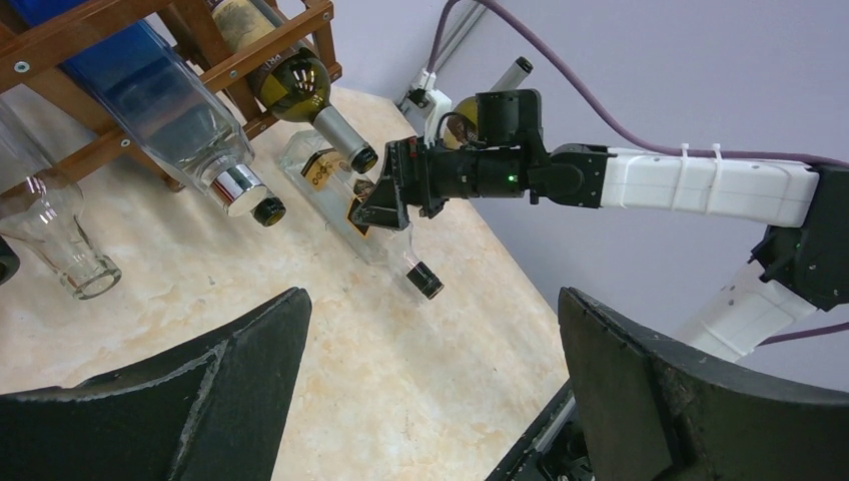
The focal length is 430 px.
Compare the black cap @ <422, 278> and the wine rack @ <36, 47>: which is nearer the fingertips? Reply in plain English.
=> The fingertips lie closer to one of the black cap @ <422, 278> and the wine rack: the wine rack.
